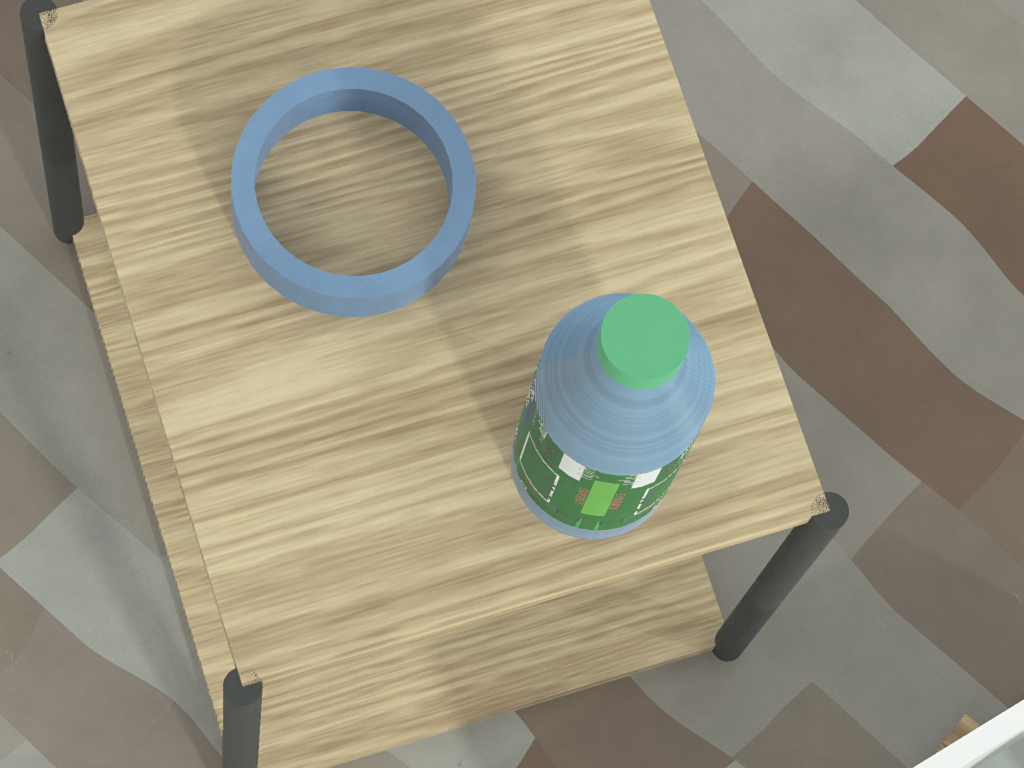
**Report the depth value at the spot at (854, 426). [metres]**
1.52

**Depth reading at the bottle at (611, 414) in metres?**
1.10

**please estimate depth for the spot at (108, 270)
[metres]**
1.50

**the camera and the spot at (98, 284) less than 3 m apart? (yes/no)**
Yes.

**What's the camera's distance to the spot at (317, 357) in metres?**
1.24

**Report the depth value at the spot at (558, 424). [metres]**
1.12

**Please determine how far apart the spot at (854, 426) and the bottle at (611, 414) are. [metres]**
0.44

